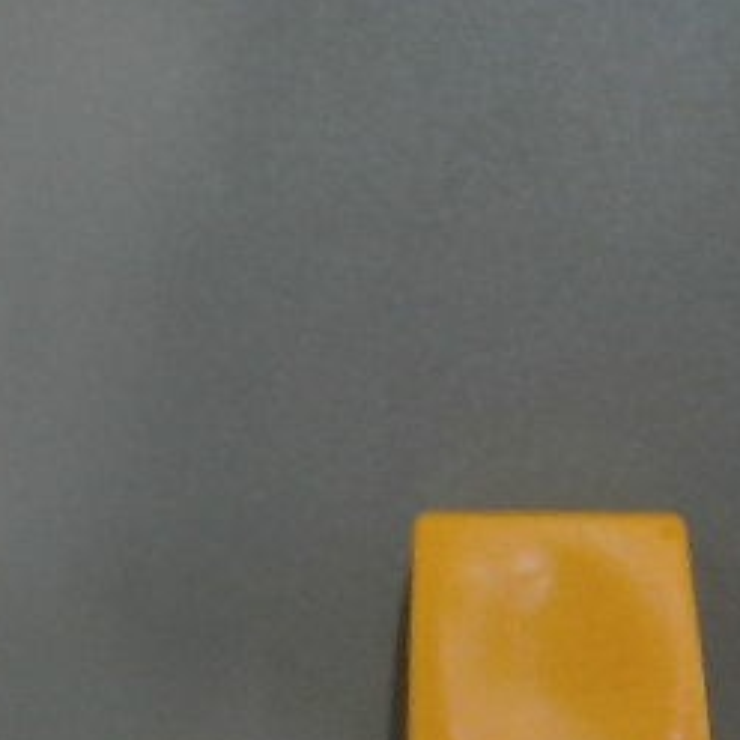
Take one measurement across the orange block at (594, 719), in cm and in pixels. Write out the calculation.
Real size: about 3.1 cm
Opposite edges: (410, 719), (705, 719)
Size in pixels = 705 - 410 = 295 px
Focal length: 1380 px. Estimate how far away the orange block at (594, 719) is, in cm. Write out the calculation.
Distance from the camera = focal length * real size / size in pixels = 1380 * 3.1 / 295 = 14.5 cm
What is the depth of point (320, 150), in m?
0.188
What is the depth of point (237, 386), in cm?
18.2
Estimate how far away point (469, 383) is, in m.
0.181
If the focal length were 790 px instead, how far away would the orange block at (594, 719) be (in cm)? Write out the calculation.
Distance from the camera = focal length * real size / size in pixels = 790 * 3.1 / 295 = 8.3 cm
